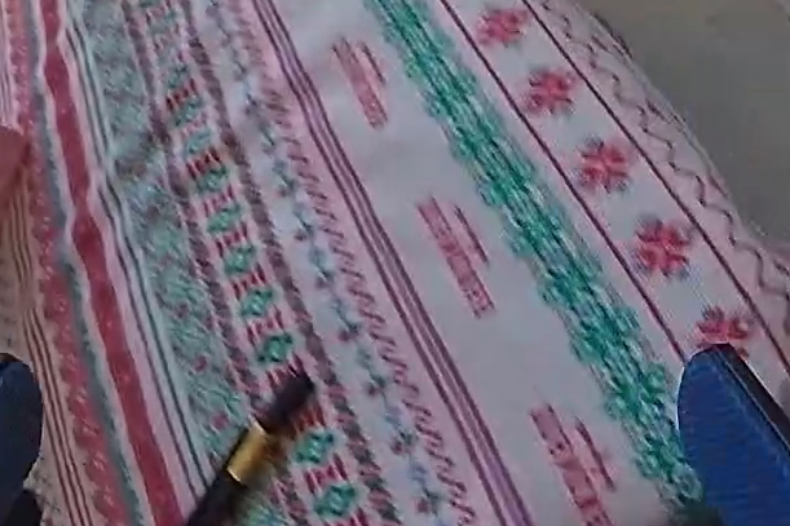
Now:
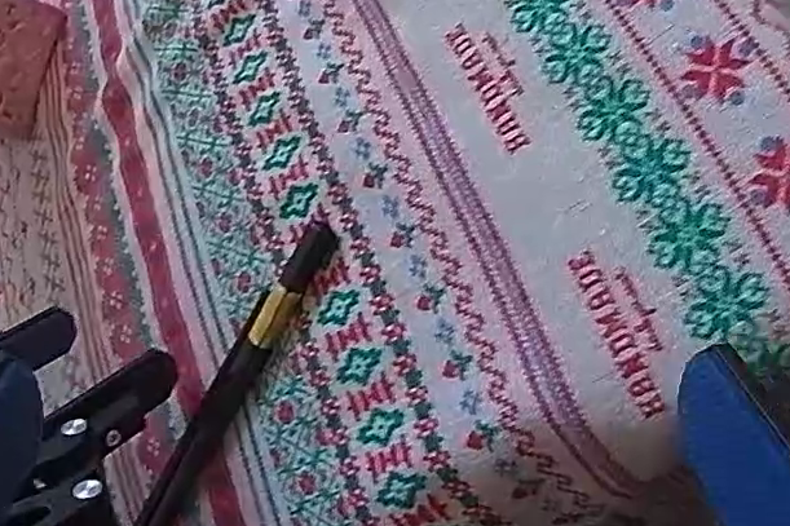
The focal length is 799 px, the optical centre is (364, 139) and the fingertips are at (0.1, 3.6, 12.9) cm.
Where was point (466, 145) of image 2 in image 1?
[435, 307]
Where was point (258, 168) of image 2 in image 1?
[234, 315]
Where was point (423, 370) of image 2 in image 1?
[397, 505]
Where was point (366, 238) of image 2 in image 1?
[341, 387]
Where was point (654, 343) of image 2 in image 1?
[609, 483]
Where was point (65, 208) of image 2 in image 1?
[31, 333]
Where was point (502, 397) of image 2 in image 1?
out of view
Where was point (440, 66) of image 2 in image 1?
[411, 234]
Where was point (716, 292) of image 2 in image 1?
[662, 440]
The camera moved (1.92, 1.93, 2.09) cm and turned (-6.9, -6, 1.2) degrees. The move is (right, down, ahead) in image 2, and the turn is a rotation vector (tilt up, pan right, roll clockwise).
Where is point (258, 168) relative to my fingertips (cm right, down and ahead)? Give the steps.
Match in image 1: (234, 315)
Lens distortion: small
Corrected for the turn = (234, 315) rotated by (6.9, 6, -1.2) degrees = (323, 217)
Parallax in x = 323 - 258 = 65 px
Pixels from centre = 323 - 364 = -41 px
Depth = (focal length * move right - pixels from centre * move ahead) / parallax = (799 * 1.92 - (-41) * 2.09) / 65 = (1534.08 - (-85.69)) / 65 = 1619.77 / 65 = 24.9 cm
Right of the camera = (x - centre x) * depth / focal length = (258 - 364) * 24.9 / 799 = -3.3 cm
Down from the camera = (y - centre y) * depth / focal length = (168 - 139) * 24.9 / 799 = 0.9 cm
From the fingertips = (right, down, depth) - fingertips = (-3.3, 0.9, 24.9) - (0.1, 3.6, 12.9) = (-3.4, -2.7, 12.0) cm
If I closed now, would that point be between the fingertips? no
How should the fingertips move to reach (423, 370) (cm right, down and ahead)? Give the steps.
Match in image 1: (397, 505)
Lens distortion: significant, but it mostly cancels in the depth
Corrected for the turn = (397, 505) rotated by (6.9, 6, -1.2) degrees = (485, 396)
Parallax in x = 485 - 423 = 62 px
Pixels from centre = 485 - 364 = 121 px
Depth = (focal length * move right - pixels from centre * move ahead) / parallax = (799 * 1.92 - 121 * 2.09) / 62 = (1534.08 - 252.89) / 62 = 1281.19 / 62 = 20.7 cm
Right of the camera ~ 1.6 cm
Down from the camera ~ 6.1 cm
From the fingertips = (right, down, depth) - fingertips = (1.6, 6.1, 20.7) - (0.1, 3.6, 12.9) = (1.5, 2.5, 7.8) cm
If I closed now, would that point be between the fingertips? no
